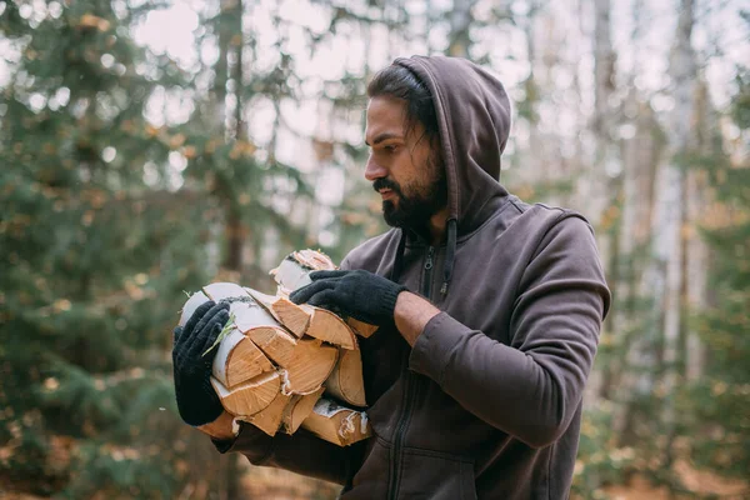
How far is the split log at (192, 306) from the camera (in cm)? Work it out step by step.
Opposite edges: (178, 324), (207, 296)
True span ≈ 14.9 cm
Span in the image = √((207 − 178)² + (324 − 296)²) = 40 px
Focal length ≈ 580 px
Distance = focal length × true span ÷ span in the image = 580 × 14.9 ÷ 40 = 216.1 cm
